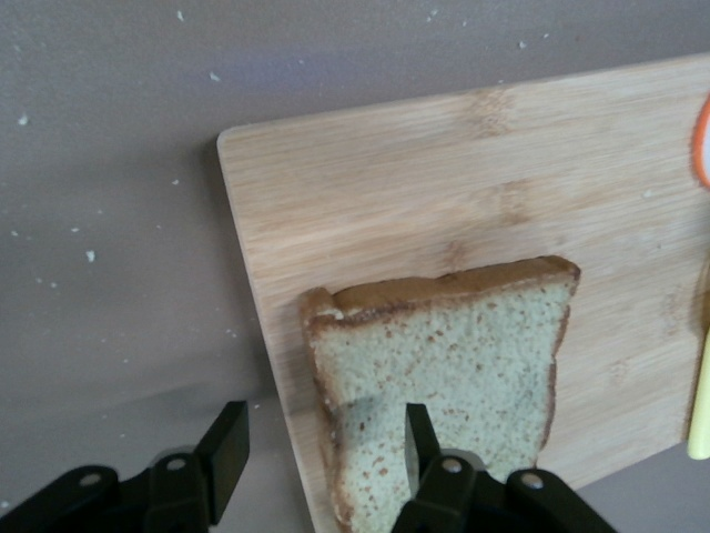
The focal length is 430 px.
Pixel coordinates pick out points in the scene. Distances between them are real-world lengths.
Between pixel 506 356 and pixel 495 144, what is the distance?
87 mm

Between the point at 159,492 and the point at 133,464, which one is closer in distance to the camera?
the point at 159,492

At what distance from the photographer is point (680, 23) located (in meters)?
0.19

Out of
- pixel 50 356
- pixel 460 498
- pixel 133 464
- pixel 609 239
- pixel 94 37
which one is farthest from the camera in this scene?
pixel 609 239

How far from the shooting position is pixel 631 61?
0.611ft

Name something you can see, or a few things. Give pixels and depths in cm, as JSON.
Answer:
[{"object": "cutting board", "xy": [445, 178], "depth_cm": 16.3}]

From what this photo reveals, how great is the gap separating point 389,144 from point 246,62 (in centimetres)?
5.5

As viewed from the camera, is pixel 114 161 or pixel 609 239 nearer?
pixel 114 161

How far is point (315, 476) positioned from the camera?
0.644 feet

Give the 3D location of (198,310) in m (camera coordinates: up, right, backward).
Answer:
(-0.016, -0.061, -0.164)

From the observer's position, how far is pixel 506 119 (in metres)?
0.16

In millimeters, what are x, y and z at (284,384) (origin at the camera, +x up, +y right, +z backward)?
(-47, -30, -174)

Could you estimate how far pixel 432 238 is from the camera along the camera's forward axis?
0.17 metres

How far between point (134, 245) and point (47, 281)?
0.101ft

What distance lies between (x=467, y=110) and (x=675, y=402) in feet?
0.77

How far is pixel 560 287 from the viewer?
0.17 m

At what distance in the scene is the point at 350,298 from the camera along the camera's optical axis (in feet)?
0.52

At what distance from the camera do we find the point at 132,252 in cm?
15.0
